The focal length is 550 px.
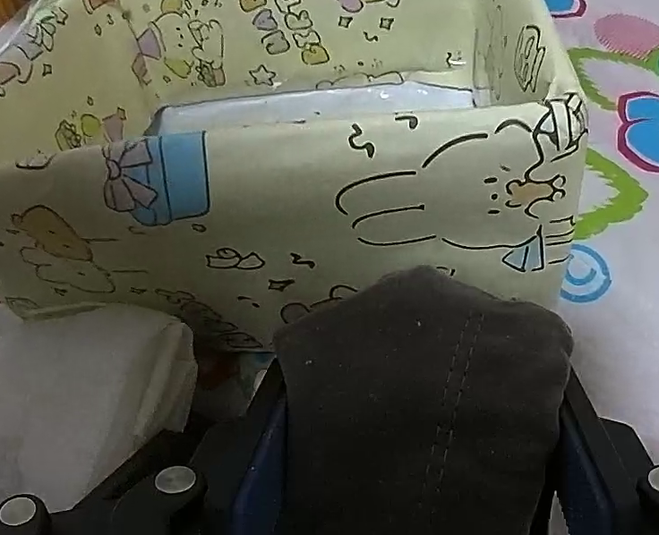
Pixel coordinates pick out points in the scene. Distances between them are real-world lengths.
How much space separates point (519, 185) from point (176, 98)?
21.5cm

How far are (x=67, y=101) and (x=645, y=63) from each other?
0.295 metres

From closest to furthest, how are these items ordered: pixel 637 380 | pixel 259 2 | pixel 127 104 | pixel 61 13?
pixel 637 380, pixel 61 13, pixel 259 2, pixel 127 104

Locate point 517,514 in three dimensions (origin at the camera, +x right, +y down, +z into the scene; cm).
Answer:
(3.2, 4.6, 8.9)

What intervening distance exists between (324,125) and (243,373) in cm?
11.0

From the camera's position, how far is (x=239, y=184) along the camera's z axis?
11.7cm

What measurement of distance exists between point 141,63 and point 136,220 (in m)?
0.167

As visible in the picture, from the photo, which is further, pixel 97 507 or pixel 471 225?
pixel 471 225

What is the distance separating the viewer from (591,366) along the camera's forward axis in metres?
0.166

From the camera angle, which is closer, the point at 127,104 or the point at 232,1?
the point at 232,1

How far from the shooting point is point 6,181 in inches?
4.91

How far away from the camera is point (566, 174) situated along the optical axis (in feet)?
0.362

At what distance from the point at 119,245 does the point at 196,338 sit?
0.174 feet

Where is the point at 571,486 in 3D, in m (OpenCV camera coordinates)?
(0.040, 0.039, 0.084)

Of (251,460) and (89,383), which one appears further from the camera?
(89,383)

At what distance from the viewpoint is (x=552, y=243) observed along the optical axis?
0.130 metres

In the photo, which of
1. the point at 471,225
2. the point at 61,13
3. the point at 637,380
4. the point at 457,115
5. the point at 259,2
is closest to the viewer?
the point at 457,115

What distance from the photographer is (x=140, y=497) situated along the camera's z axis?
0.076 m

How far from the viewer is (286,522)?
101 mm

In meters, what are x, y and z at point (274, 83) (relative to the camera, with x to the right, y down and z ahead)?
(-0.029, -0.090, 0.261)

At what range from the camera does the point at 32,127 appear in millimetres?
188

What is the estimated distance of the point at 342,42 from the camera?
0.240 m

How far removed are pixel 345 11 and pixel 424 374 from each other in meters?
0.185
